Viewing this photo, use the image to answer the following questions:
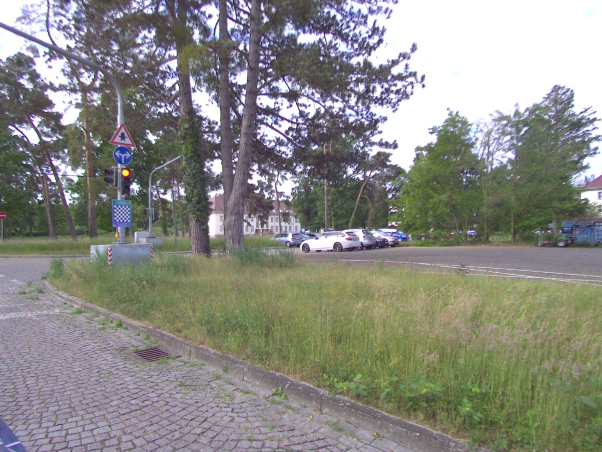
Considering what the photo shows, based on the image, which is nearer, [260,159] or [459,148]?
[260,159]

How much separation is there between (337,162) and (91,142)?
26.3 metres

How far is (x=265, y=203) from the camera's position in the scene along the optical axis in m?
41.2

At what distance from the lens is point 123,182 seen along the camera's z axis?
39.5 metres

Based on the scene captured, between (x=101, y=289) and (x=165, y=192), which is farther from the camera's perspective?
(x=165, y=192)

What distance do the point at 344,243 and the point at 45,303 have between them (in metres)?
19.2

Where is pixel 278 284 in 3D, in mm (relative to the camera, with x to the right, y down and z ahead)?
(-544, 1318, 8745)

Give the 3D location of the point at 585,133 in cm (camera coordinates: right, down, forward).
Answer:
(5661, -1788, 7834)

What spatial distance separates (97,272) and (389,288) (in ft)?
21.5

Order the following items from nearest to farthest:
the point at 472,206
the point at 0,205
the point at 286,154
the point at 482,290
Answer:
the point at 482,290 < the point at 286,154 < the point at 472,206 < the point at 0,205

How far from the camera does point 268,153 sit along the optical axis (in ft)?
65.3

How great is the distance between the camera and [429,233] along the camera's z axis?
30.5 metres

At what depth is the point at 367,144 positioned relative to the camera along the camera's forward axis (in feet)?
49.7

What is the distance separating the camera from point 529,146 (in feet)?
89.8

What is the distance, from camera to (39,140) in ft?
117

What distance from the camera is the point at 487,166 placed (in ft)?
87.5

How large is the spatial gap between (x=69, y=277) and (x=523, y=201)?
2948cm

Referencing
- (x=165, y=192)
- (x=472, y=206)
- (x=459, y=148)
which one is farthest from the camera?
(x=165, y=192)

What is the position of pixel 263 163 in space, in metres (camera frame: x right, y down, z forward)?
(-2.17, -3.43, 21.19)

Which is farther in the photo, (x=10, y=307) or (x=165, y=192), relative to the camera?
(x=165, y=192)

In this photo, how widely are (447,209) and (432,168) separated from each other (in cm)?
516

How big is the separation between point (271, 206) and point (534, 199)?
24904 millimetres

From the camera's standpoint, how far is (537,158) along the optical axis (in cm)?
2819
